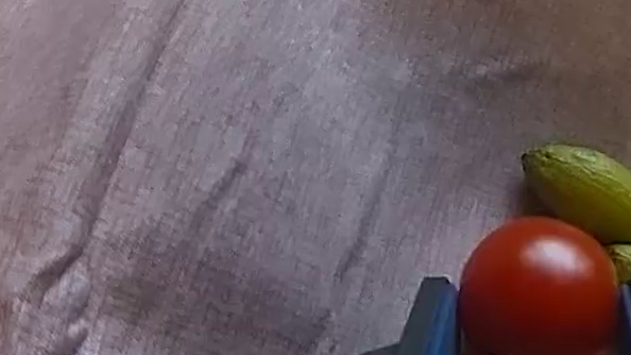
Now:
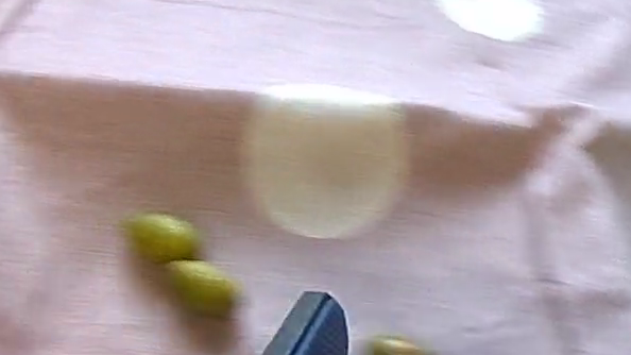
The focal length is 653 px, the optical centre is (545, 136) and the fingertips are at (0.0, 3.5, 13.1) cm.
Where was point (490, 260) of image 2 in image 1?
out of view
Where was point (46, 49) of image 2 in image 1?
out of view
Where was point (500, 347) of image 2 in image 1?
out of view
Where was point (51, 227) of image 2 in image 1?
[399, 130]
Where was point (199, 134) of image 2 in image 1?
out of view
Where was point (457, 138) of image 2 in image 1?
out of view
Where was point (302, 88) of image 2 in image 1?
out of view
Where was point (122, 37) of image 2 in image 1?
out of view
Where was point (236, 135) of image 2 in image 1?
out of view
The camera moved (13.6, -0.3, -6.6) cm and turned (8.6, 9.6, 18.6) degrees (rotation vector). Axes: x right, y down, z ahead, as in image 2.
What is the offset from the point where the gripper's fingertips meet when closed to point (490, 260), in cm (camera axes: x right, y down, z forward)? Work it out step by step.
In image 1: out of view, so can't triangulate
Depth by eye ≈ 25.9 cm
Right of the camera = (x - centre x) × depth / focal length = (490 - 545) × 25.9 / 653 = -2.2 cm
Down from the camera = (y - centre y) × depth / focal length = (260 - 136) × 25.9 / 653 = 4.9 cm
Offset = (right, down, depth) - fingertips = (-2.2, 4.9, 25.9) - (0.0, 3.5, 13.1) = (-2.2, 1.4, 12.8) cm
If I closed now, would that point be between the fingertips? no
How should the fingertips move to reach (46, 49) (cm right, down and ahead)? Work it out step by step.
In image 1: out of view, so can't triangulate
Depth by eye ≈ 22.2 cm
Right of the camera ≈ -21.9 cm
Down from the camera ≈ -3.8 cm
Offset = (right, down, depth) - fingertips = (-21.9, -3.8, 22.2) - (0.0, 3.5, 13.1) = (-21.9, -7.3, 9.1) cm
If I closed now, would that point be between the fingertips? no
